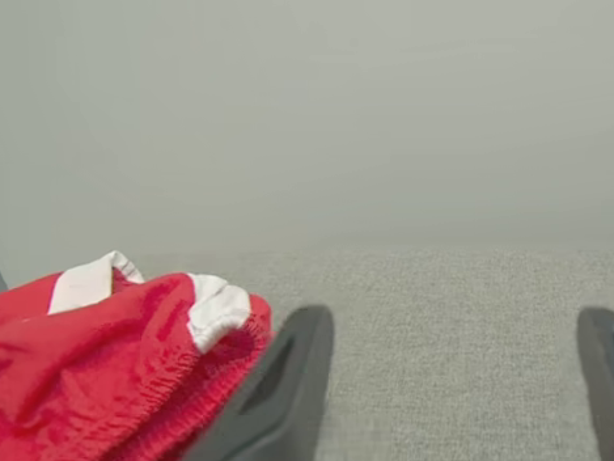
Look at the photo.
The surface at (575, 254) from the surface at (212, 56), distance (m)?
0.474 metres.
Tell me: the surface at (212, 56) or the surface at (121, 312), which is nearer the camera?
The surface at (121, 312).
Please report the distance between the lens and the surface at (354, 169). [m]
0.718 metres.
depth from camera for the surface at (575, 254)
[m]
0.361 metres.
Next, the distance between the surface at (426, 123) and the surface at (354, 169). [m]
0.098 metres.
which one is more distant the surface at (426, 123) or the surface at (153, 372)
The surface at (426, 123).
Work out how far the surface at (415, 214) is from the camera's viewpoint. [m]
0.718 metres.
